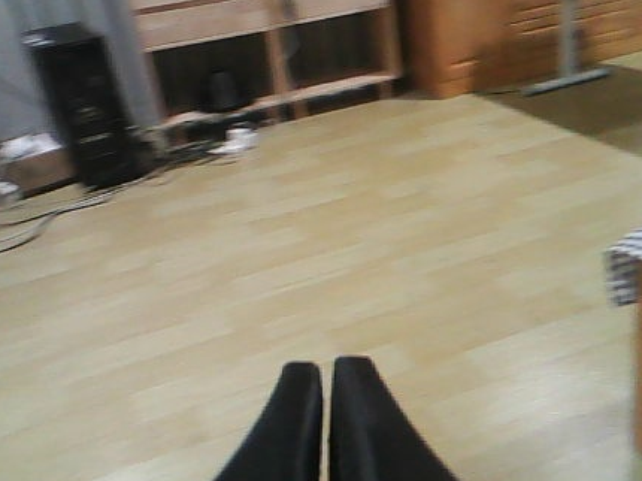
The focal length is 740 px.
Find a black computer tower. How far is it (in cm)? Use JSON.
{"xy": [69, 54], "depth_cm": 277.7}
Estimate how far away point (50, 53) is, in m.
2.75
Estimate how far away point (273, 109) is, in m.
3.52
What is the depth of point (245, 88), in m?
3.46
